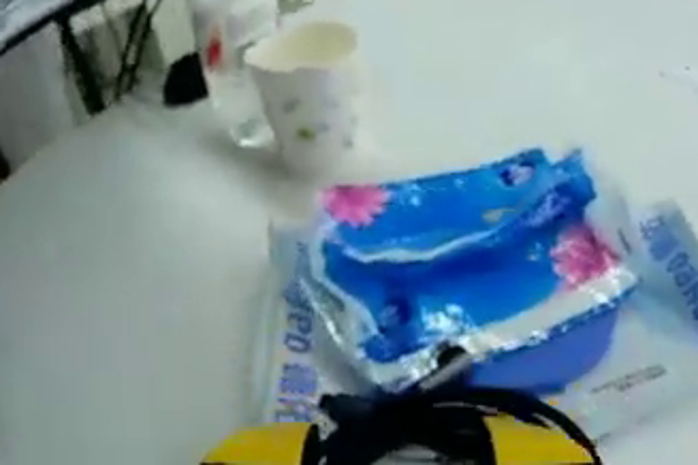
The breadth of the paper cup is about 5.4 centimetres.
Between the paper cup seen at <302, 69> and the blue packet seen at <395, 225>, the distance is 9.3 centimetres.
